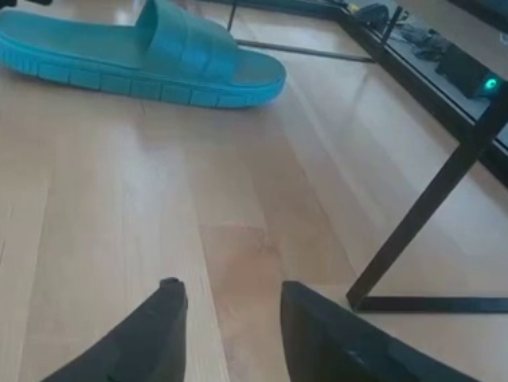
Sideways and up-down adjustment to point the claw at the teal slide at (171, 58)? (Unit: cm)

2.8cm to the left, then 7.0cm up.

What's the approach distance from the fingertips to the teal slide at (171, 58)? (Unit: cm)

About 29.8cm.

